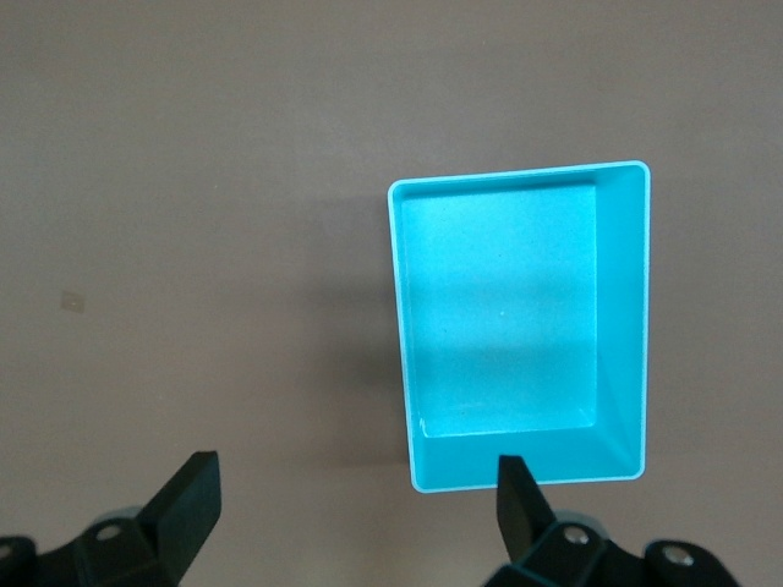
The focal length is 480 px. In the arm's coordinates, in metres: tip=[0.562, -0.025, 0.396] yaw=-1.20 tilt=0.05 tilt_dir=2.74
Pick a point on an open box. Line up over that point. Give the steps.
Open box: pixel (618, 306)
Going straight down, the gripper lands at: (393, 294)
Offset right in the picture ~ 0.240 m
Offset up in the picture ~ -0.006 m
Picture right, in the arm's axes = (cos(yaw), sin(yaw)) = (cos(-1.20), sin(-1.20)) = (0.362, -0.932)
Picture up, in the arm's axes = (-sin(yaw), cos(yaw)) = (0.932, 0.362)
Move = offset right * picture right + offset up * picture up = 0.240 * (0.362, -0.932) + (-0.006) * (0.932, 0.362) = (0.081, -0.226) m
Goal = tip + move = (0.562, -0.025) + (0.081, -0.226) = (0.643, -0.251) m
Distance to move = sqrt(0.081**2 + (-0.226)**2) = 0.240 m
Lined up before moving (within 0.02 m)? 0.240 >= 0.02, so no
